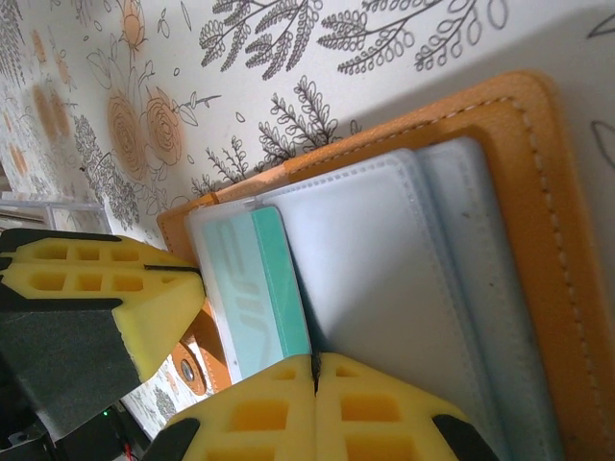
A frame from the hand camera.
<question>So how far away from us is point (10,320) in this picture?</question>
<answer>roughly 4.0 in</answer>
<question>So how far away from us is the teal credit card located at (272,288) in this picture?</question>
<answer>roughly 4.1 in</answer>
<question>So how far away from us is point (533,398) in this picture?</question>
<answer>roughly 2.6 in</answer>
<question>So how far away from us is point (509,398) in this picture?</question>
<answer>roughly 2.7 in</answer>
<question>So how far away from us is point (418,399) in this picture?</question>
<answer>roughly 2.7 in</answer>
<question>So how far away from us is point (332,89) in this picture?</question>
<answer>roughly 3.3 in</answer>
